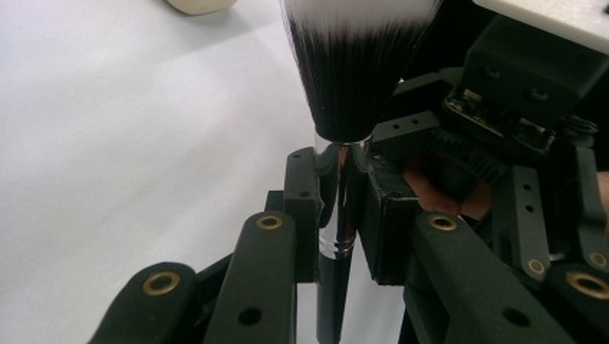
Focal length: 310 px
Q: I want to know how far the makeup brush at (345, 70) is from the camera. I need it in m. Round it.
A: 0.07m.
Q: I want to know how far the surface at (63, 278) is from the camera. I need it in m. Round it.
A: 0.14m.
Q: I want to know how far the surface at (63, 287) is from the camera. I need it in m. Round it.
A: 0.14m.
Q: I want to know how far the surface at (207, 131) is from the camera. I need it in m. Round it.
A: 0.23m.
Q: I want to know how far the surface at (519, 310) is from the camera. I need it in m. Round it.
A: 0.05m.
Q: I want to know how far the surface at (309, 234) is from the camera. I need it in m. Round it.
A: 0.08m.
